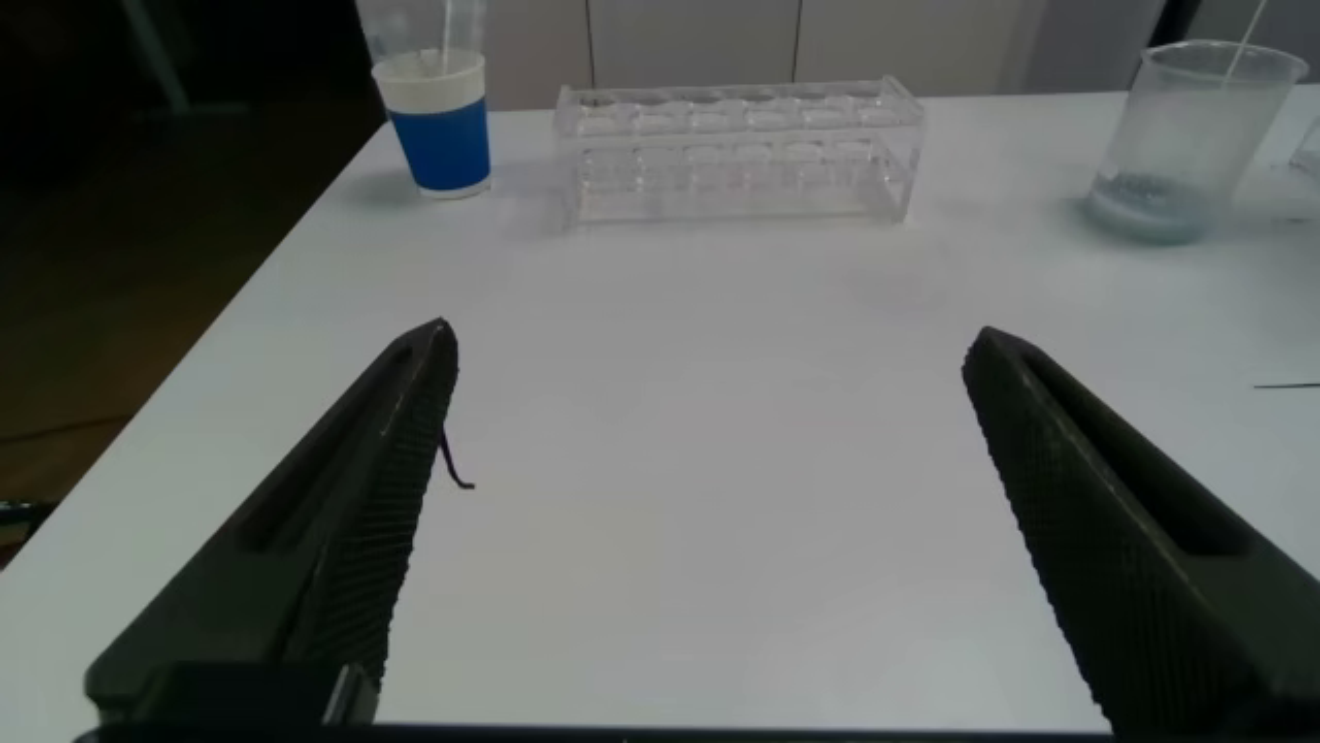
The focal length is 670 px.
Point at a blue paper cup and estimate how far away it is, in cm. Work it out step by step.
Position in the image: (427, 81)
Edges: (426, 50), (436, 196)
Size in the image = sqrt((436 - 426)**2 + (196 - 50)**2) = 146 px
Physical size ~ 10.0 cm
Distance from the camera = focal length * physical size / size in the image = 670 * 10.0 / 146 = 45.9 cm
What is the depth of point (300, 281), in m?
0.424
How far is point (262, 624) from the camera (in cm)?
6.4
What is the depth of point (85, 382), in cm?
154.4
